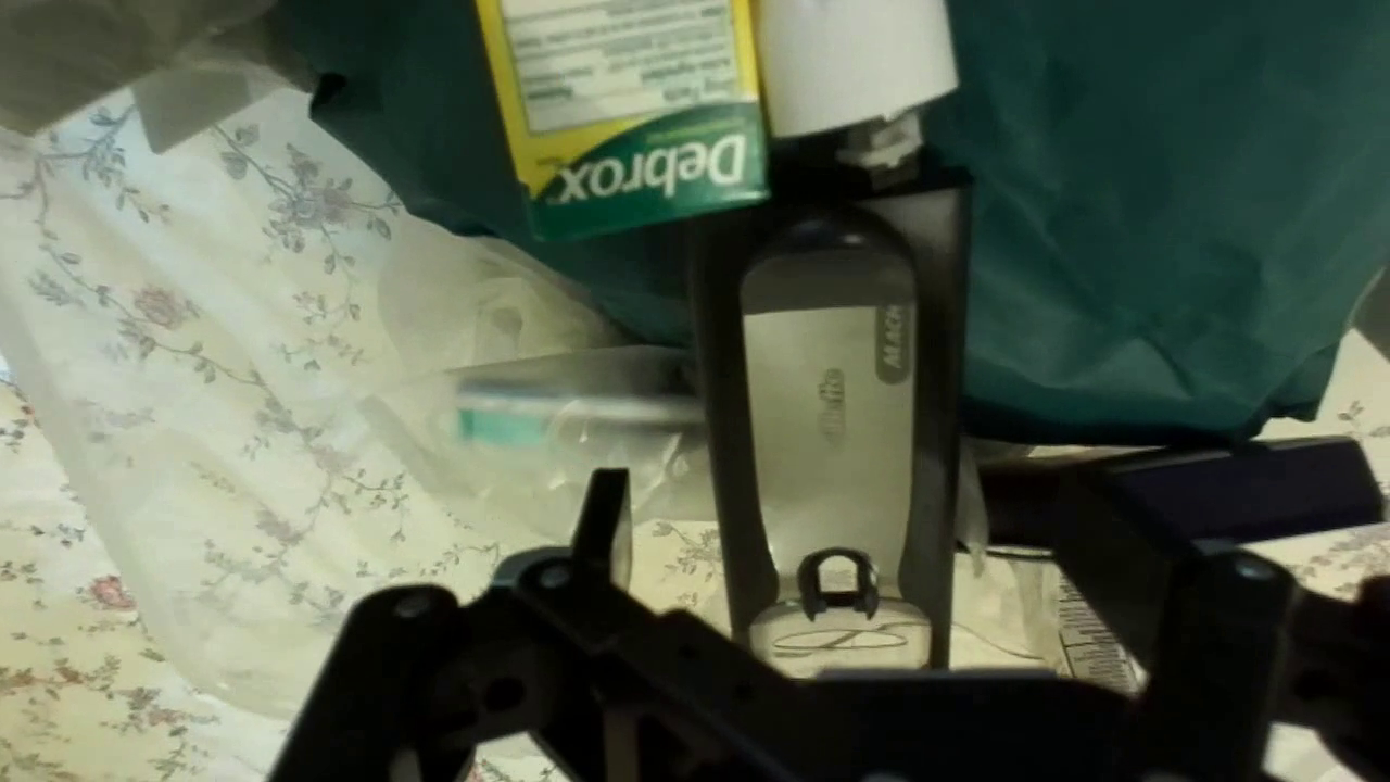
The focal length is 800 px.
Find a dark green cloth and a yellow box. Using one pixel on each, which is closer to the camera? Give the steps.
Dark green cloth: at (1140, 240), depth ≈ 15.9 cm
Yellow box: at (640, 120), depth ≈ 13.6 cm
Compare the depths: 13.6 < 15.9
Closer to the camera: yellow box
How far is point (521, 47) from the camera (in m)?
0.130
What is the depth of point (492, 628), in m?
0.111
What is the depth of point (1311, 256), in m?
0.156
